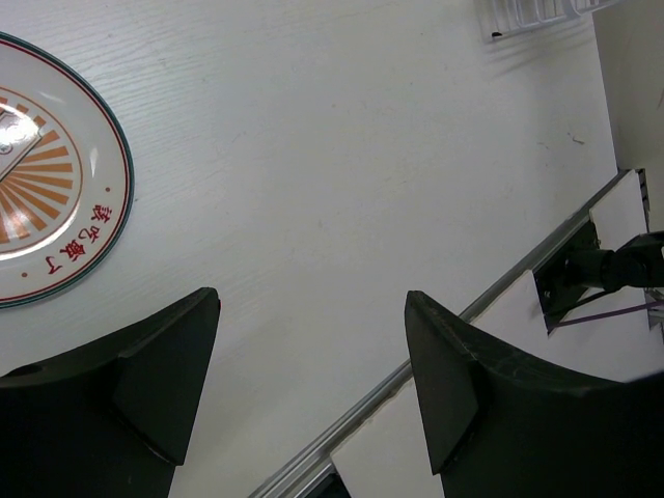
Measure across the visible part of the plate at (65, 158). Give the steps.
Physical size ≈ 15.6 cm
Edges: (66, 66), (66, 286)
Size in pixels = 286 - 66 = 220 px
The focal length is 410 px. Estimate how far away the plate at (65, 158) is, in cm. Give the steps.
Distance = focal length · physical size / size in pixels = 410 · 15.6 / 220 = 29.1 cm
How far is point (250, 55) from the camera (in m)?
0.365
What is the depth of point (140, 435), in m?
0.091
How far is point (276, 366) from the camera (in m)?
0.398
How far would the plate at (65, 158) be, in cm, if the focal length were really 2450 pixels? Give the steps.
Distance = focal length · physical size / size in pixels = 2450 · 15.6 / 220 = 173.7 cm
